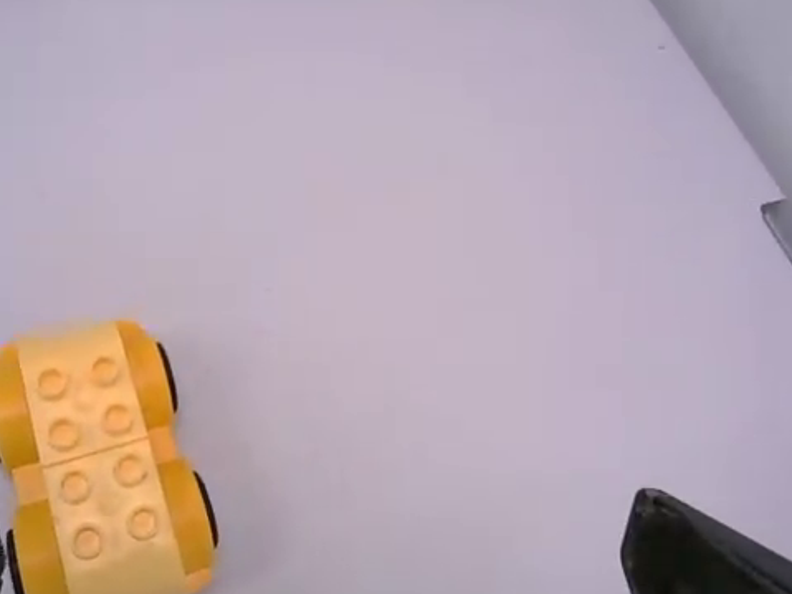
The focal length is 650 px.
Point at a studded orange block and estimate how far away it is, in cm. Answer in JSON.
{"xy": [111, 540], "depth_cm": 18.4}
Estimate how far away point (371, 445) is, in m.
0.257
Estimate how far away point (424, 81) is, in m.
0.351
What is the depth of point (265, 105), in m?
0.316
